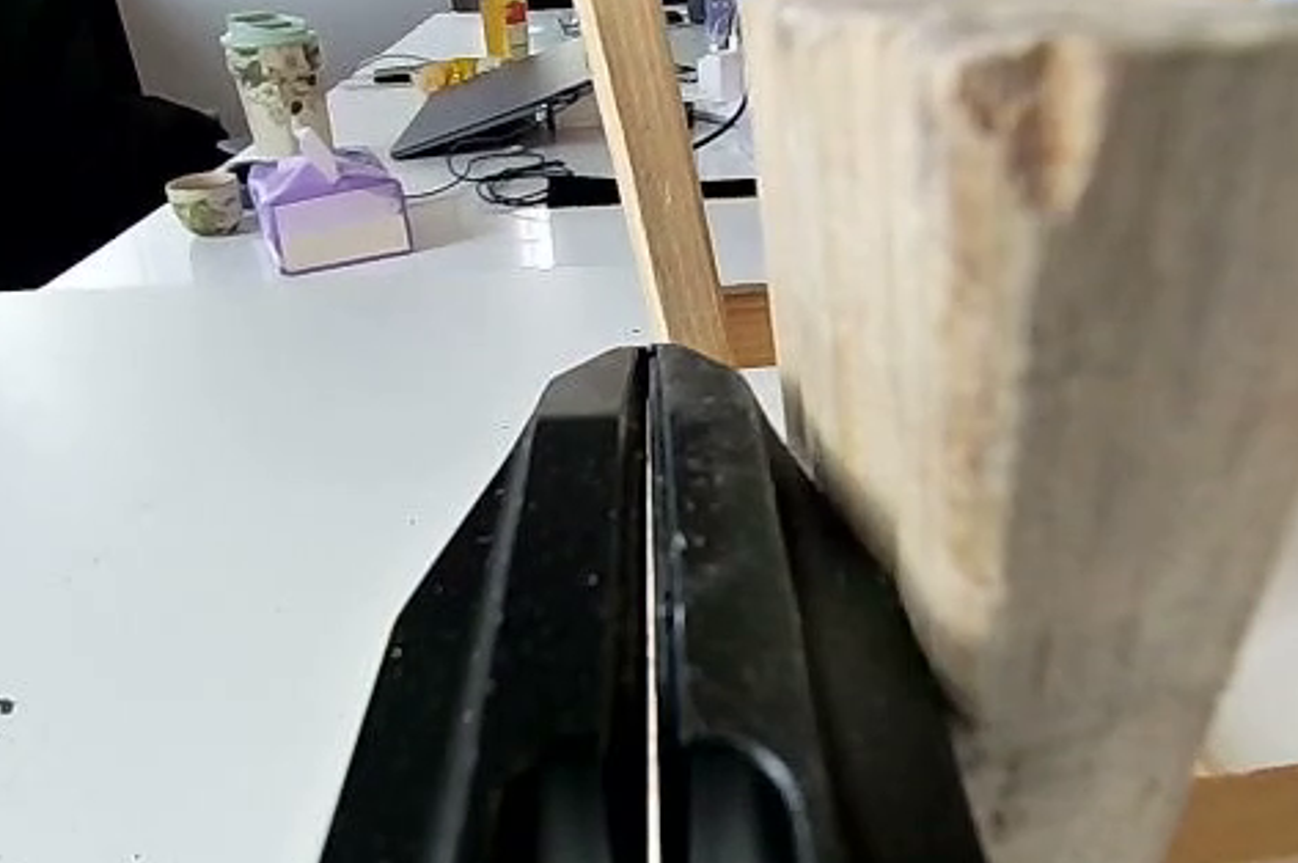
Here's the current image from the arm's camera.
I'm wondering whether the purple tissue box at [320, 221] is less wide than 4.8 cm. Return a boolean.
false
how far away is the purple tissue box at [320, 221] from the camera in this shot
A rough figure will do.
about 61 cm
